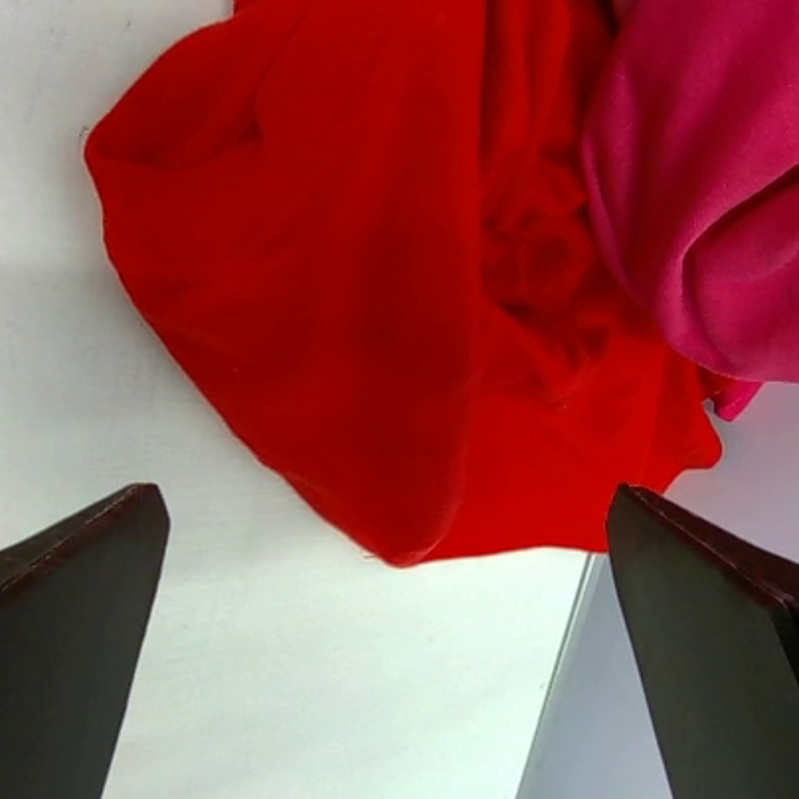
Sideways adjustment for the cloth at (337, 178)?
Left by 1.0 cm
